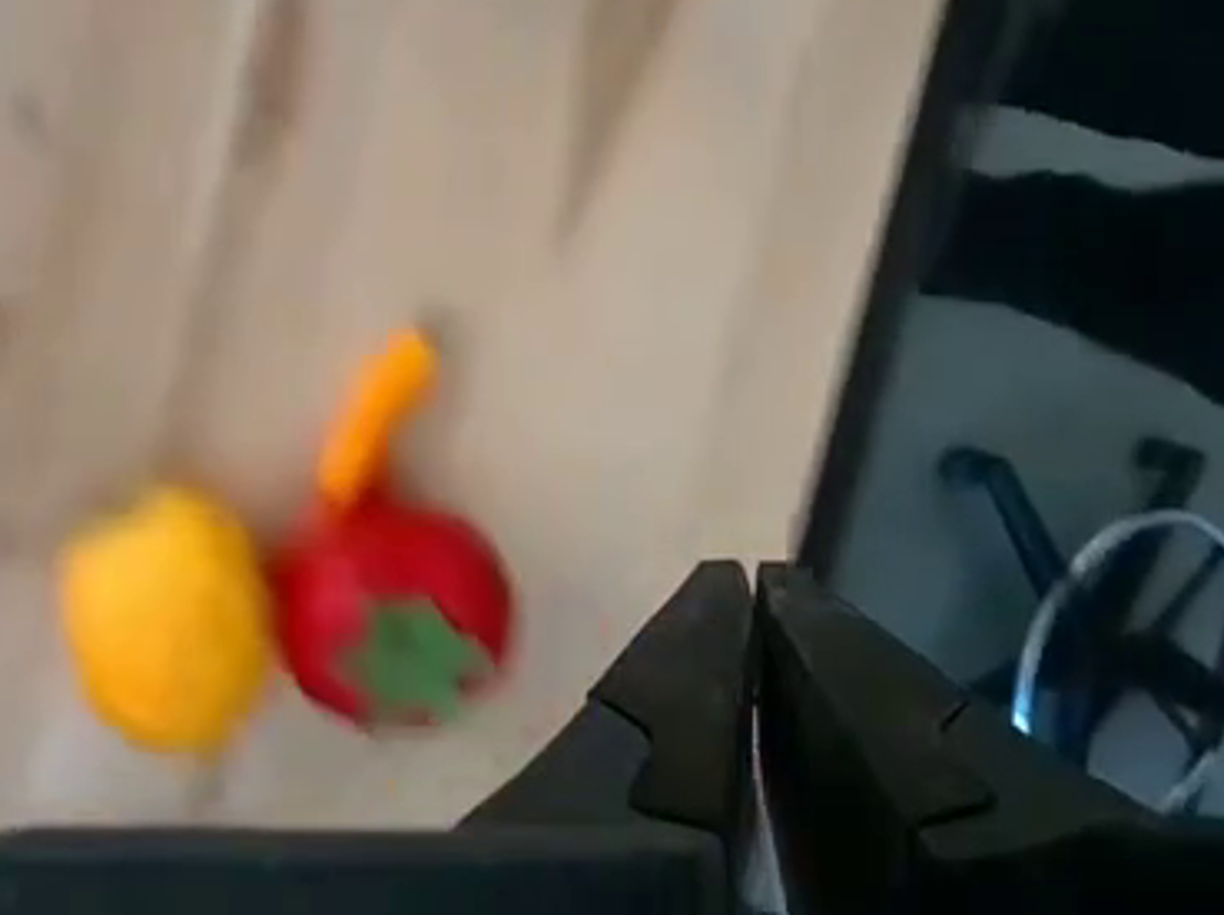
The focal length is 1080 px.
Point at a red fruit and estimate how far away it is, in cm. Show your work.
Position in the image: (393, 581)
Endpoints: (280, 610), (509, 610)
Apparent size = 509 - 280 = 229 px
True size ≈ 6.4 cm
Distance = focal length * true size / apparent size = 1080 * 6.4 / 229 = 30.2 cm
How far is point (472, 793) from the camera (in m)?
0.380
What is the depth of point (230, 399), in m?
0.324
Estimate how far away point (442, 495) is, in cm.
35.7
